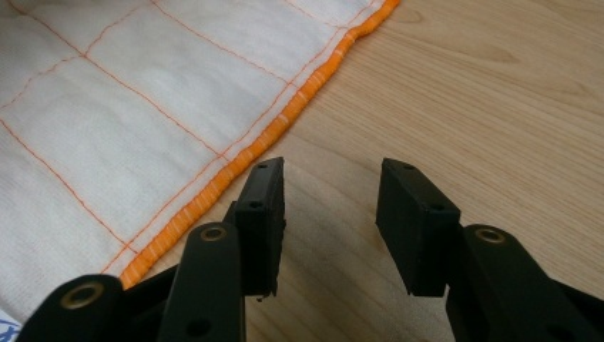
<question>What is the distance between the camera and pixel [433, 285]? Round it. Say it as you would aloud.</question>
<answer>Three inches</answer>
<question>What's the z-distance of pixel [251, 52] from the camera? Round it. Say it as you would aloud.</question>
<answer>Six inches</answer>
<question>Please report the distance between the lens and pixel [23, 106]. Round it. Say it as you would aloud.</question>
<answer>Five inches</answer>
